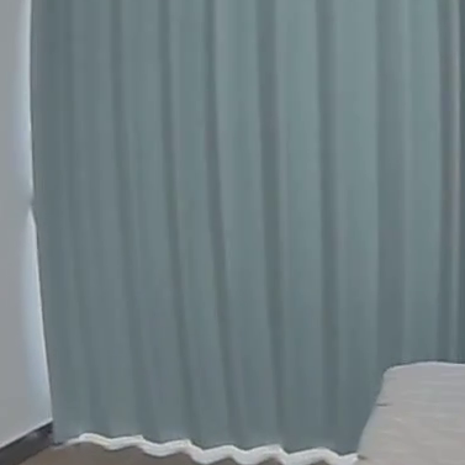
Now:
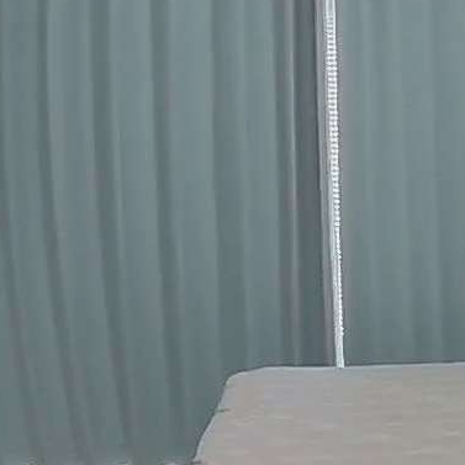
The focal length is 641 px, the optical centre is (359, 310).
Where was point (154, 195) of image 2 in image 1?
[319, 185]
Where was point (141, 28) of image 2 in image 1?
[307, 21]
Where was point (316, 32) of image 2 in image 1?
out of view
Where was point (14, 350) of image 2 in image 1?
[176, 329]
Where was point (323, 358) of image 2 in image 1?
out of view
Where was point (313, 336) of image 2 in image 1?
out of view
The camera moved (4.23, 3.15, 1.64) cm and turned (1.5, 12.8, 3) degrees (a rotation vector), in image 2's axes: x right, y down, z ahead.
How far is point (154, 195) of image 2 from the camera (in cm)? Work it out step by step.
Same point in image 1: (319, 185)
Lens distortion: too large to triangulate
Estimated depth ≈ 185.4 cm
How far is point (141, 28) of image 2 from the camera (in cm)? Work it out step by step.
Same point in image 1: (307, 21)
Lens distortion: too large to triangulate
Estimated depth ≈ 177.8 cm
